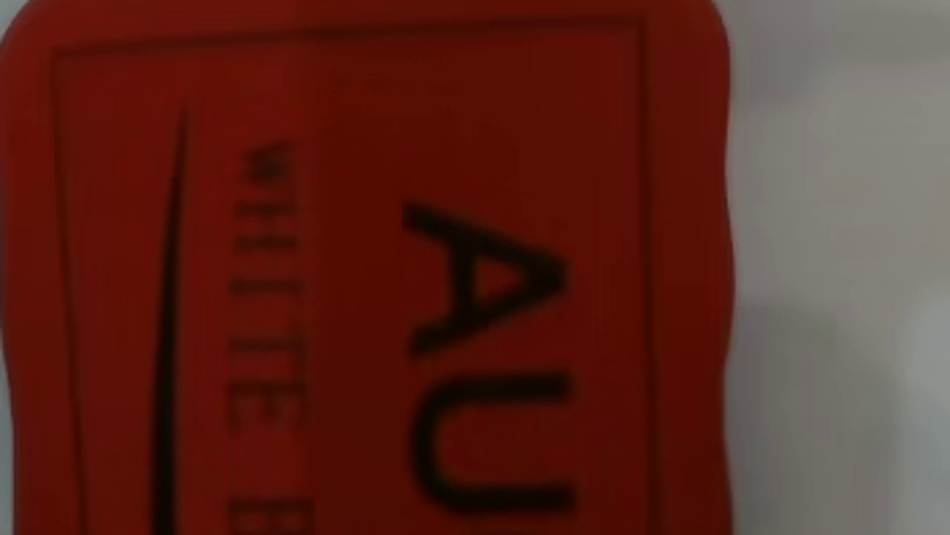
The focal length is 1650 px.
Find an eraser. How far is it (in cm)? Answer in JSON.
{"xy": [373, 446], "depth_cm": 11.6}
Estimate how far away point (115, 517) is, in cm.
11.9
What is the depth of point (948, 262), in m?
0.14
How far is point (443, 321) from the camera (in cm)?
11.5
